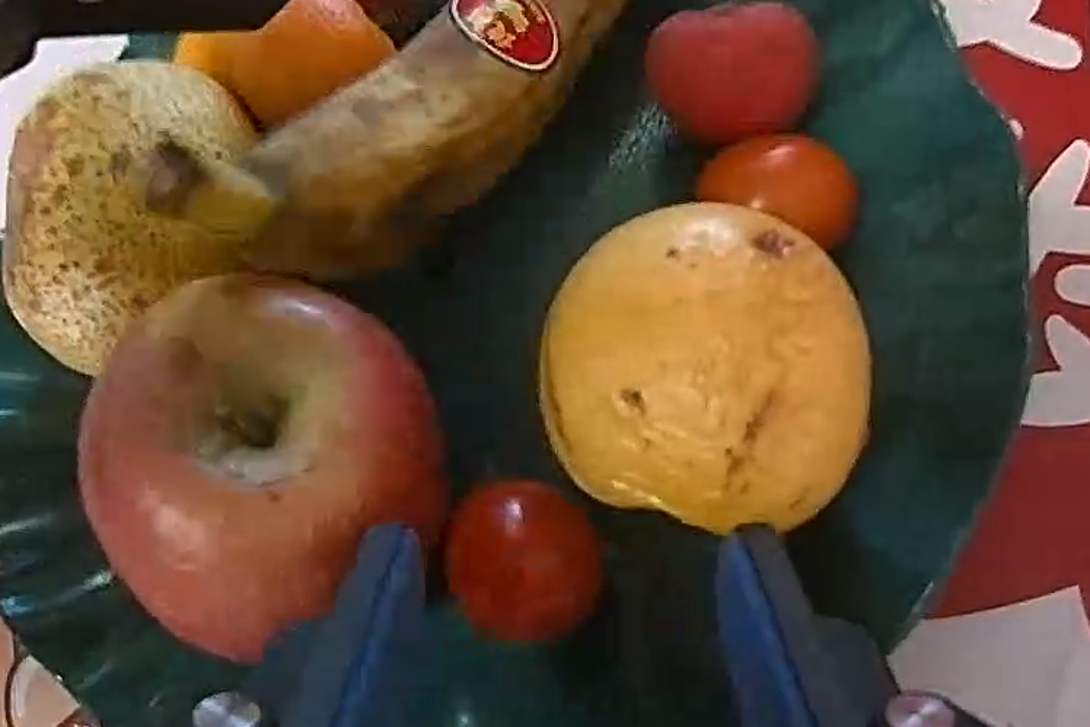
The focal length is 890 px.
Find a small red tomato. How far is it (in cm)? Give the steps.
Location: (523, 561)
Edge pixels: (523, 480), (523, 643)
Size in the image = 643 − 480 = 163 px
Real size ≈ 2.8 cm
Distance = focal length × real size / size in the image = 890 × 2.8 / 163 = 15.3 cm
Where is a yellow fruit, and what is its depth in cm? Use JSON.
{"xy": [706, 391], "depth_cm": 12.2}
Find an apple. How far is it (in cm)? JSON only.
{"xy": [261, 464], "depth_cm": 12.5}
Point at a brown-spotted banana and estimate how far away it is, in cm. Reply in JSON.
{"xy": [480, 85], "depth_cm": 16.7}
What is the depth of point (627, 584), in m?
0.155
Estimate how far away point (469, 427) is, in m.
0.174
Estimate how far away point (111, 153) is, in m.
0.155
